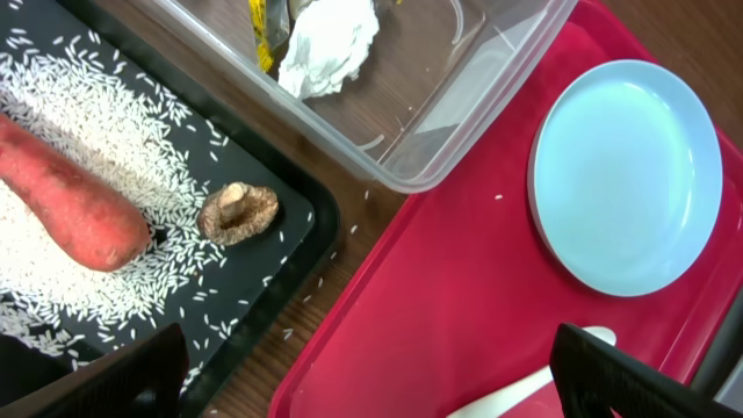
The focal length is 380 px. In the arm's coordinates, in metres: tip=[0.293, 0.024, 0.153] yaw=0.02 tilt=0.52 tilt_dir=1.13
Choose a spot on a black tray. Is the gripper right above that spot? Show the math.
Black tray: at (310, 233)
Going straight down, the gripper lands at: (311, 262)
Gap right in the image ~ -0.001 m
Gap up in the image ~ 0.018 m
Image right, in the arm's axes = (cos(yaw), sin(yaw)) = (cos(0.02), sin(0.02)) = (1.000, 0.020)
Image up, in the arm's axes = (-sin(yaw), cos(yaw)) = (-0.020, 1.000)
Move = gap right * image right + gap up * image up = -0.001 * (1.000, 0.020) + 0.018 * (-0.020, 1.000) = (-0.001, 0.018) m
Target = tip + move = (0.293, 0.024) + (-0.001, 0.018) = (0.292, 0.042) m
Length of the move = sqrt((-0.001)**2 + 0.018**2) = 0.018 m
Lined up (within 0.02 m)? 0.018 < 0.02, so yes
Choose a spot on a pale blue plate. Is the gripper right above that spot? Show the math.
Pale blue plate: at (625, 181)
Going straight down, the gripper lands at: (311, 262)
Gap right in the image ~ 0.261 m
Gap up in the image ~ 0.060 m
Image right, in the arm's axes = (cos(yaw), sin(yaw)) = (cos(0.02), sin(0.02)) = (1.000, 0.020)
Image up, in the arm's axes = (-sin(yaw), cos(yaw)) = (-0.020, 1.000)
Move = gap right * image right + gap up * image up = 0.261 * (1.000, 0.020) + 0.060 * (-0.020, 1.000) = (0.260, 0.065) m
Target = tip + move = (0.293, 0.024) + (0.260, 0.065) = (0.553, 0.089) m
Length of the move = sqrt(0.260**2 + 0.065**2) = 0.268 m
Lined up (within 0.02 m)? 0.268 >= 0.02, so no
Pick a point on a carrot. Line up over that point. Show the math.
Carrot: at (88, 216)
Going straight down, the gripper lands at: (311, 262)
Gap right in the image ~ -0.114 m
Gap up in the image ~ 0.030 m
Image right, in the arm's axes = (cos(yaw), sin(yaw)) = (cos(0.02), sin(0.02)) = (1.000, 0.020)
Image up, in the arm's axes = (-sin(yaw), cos(yaw)) = (-0.020, 1.000)
Move = gap right * image right + gap up * image up = -0.114 * (1.000, 0.020) + 0.030 * (-0.020, 1.000) = (-0.115, 0.028) m
Target = tip + move = (0.293, 0.024) + (-0.115, 0.028) = (0.178, 0.052) m
Length of the move = sqrt((-0.115)**2 + 0.028**2) = 0.118 m
Lined up to begin with (within 0.02 m)? 0.118 >= 0.02, so no
